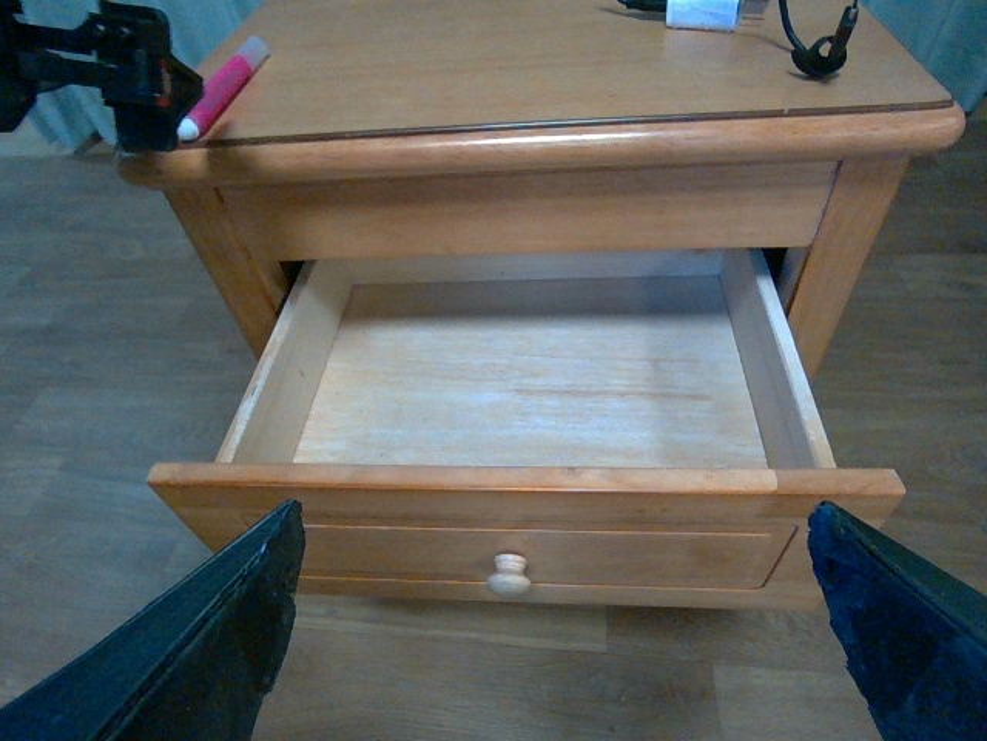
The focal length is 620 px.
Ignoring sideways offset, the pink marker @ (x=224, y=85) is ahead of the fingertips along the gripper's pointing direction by 36.9 centimetres.
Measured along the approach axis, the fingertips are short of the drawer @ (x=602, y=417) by 29.1 centimetres.
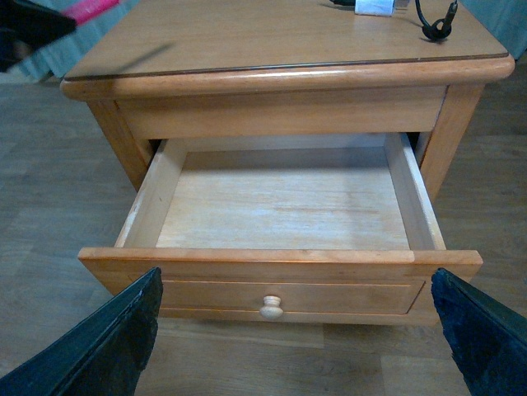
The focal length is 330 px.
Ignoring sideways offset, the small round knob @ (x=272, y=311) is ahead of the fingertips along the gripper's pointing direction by 15.3 centimetres.
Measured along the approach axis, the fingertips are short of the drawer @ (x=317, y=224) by 28.9 centimetres.
